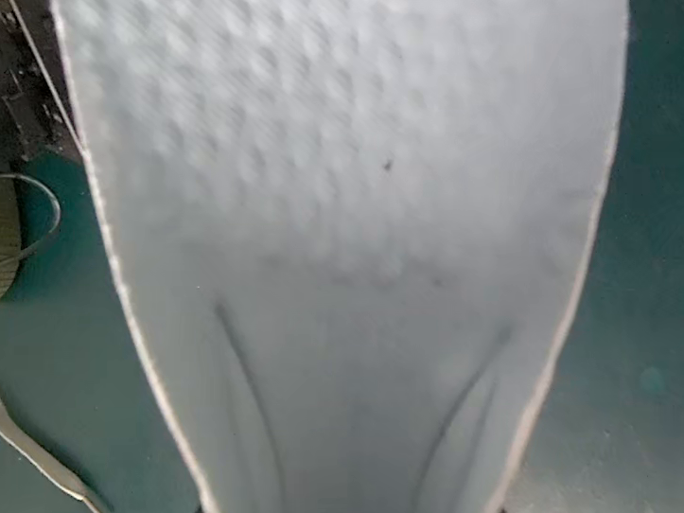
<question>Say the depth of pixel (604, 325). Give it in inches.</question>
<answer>approximately 11 inches</answer>
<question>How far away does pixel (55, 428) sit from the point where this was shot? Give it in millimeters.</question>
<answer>approximately 376 millimeters</answer>
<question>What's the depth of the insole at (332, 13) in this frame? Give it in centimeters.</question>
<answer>approximately 7 centimeters</answer>
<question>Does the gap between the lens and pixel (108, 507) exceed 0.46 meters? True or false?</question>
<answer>false</answer>
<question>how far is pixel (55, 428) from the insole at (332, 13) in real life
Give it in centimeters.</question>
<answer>approximately 36 centimeters</answer>
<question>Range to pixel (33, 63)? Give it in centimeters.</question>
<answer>approximately 21 centimeters</answer>
